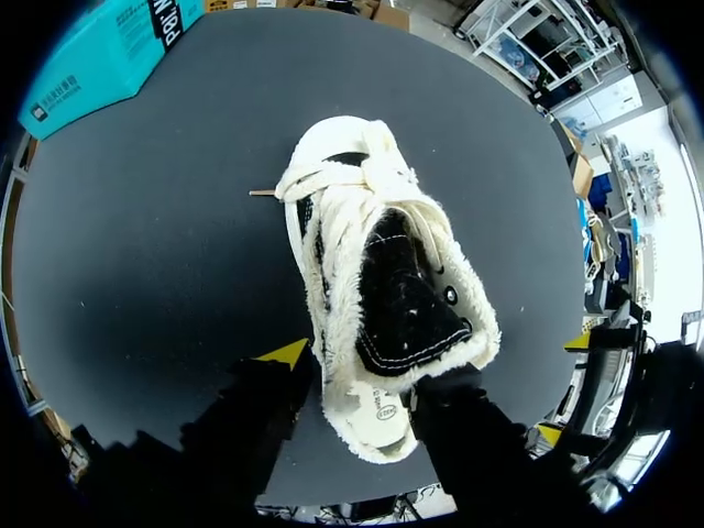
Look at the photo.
(1) Checking: how far is the spot at (x=230, y=254) from my camera right now? A rough figure will do. Spell it out.
Solution: sixteen centimetres
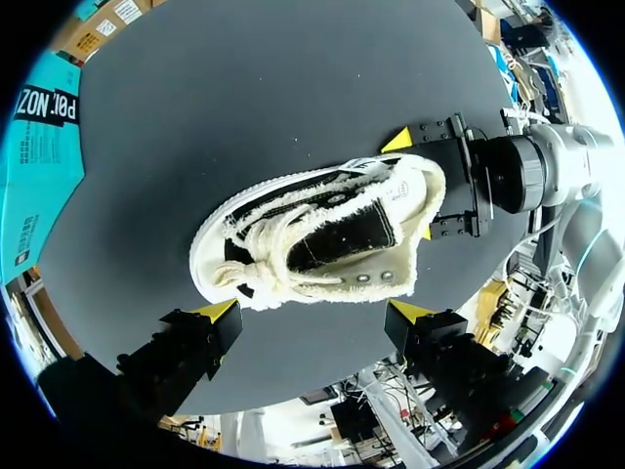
(2) Checking: how far is the spot at (x=462, y=88) from my camera right now? A rough figure will do. Spell it out.
Solution: twenty-one centimetres
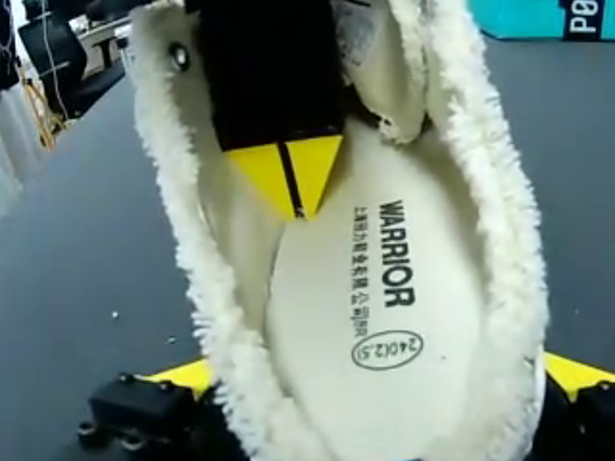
(3) Checking: how far is the spot at (x=391, y=412) from my camera right now? A rough figure will do. Spell it out.
Solution: eight centimetres
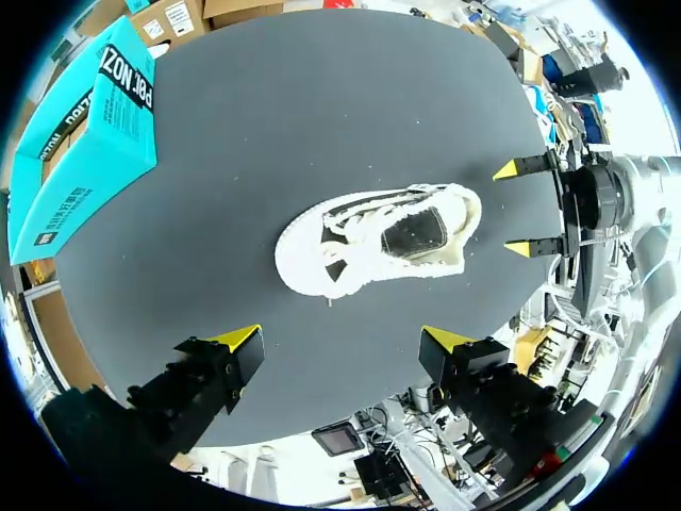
(4) Checking: how far is the spot at (x=375, y=133) from my camera right now? A rough figure will do. Spell it out.
Solution: twenty-seven centimetres
